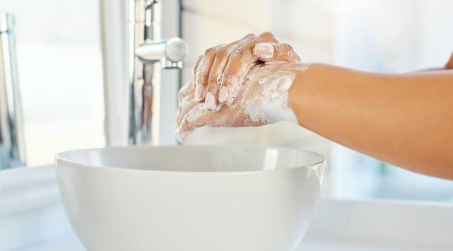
Which is farther away in this picture, the spot at pixel (x=412, y=142) or the faucet handle? The faucet handle.
Which is farther away in this picture, the spot at pixel (x=351, y=88) or the spot at pixel (x=9, y=138)? The spot at pixel (x=9, y=138).
Tell me if the spot at pixel (x=395, y=135) is beyond 400 millimeters from the camera. Write 1 for yes and 0 for no. 1
Roughly how far is the faucet handle seen at (x=164, y=52) from the spot at pixel (x=351, y=88) in the actual scene in mm? Roughly is fine. 334 millimeters.
